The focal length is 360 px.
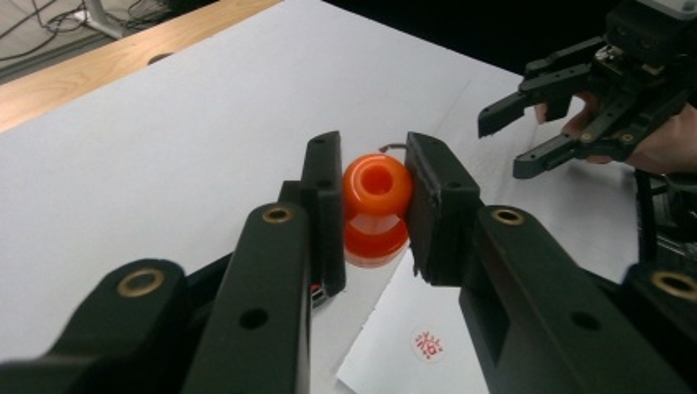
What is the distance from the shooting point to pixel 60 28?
1473 millimetres

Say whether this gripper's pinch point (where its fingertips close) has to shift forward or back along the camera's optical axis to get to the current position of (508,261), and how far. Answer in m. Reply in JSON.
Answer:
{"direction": "back", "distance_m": 0.044}

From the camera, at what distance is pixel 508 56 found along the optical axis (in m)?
0.576

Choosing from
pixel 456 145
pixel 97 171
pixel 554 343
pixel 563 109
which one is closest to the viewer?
pixel 554 343

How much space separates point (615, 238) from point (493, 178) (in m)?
0.112

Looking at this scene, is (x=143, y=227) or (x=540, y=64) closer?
(x=143, y=227)

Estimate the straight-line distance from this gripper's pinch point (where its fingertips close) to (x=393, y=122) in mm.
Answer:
275

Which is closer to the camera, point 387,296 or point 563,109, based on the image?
point 387,296

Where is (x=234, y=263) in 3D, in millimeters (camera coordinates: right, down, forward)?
(-20, 11, 62)

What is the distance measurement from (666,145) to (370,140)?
23.3 cm

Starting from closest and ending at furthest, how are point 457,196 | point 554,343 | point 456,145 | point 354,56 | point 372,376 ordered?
point 554,343
point 457,196
point 372,376
point 456,145
point 354,56

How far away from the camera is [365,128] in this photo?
1.162 ft

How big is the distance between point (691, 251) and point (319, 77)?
1.457 meters

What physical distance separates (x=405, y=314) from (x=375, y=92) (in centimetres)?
25.5

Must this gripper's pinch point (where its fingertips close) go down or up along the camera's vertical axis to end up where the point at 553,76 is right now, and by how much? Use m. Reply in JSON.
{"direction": "up", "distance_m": 0.089}

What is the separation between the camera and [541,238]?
0.069m

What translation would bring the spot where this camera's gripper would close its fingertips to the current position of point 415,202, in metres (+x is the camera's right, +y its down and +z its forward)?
(0.014, 0.006, -0.009)

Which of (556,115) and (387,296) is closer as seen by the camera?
(387,296)

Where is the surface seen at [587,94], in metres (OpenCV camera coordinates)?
(0.199, -0.086, 0.294)

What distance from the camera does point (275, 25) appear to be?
1.539ft

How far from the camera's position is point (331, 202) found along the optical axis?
81 millimetres

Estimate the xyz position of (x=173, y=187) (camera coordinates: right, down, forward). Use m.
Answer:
(-0.134, -0.007, 0.272)

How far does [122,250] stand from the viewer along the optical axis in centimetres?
23.3

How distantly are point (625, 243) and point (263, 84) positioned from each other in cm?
37.1

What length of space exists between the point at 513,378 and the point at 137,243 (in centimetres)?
24.6

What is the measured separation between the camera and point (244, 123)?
1.087ft

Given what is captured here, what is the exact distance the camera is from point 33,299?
0.205 meters
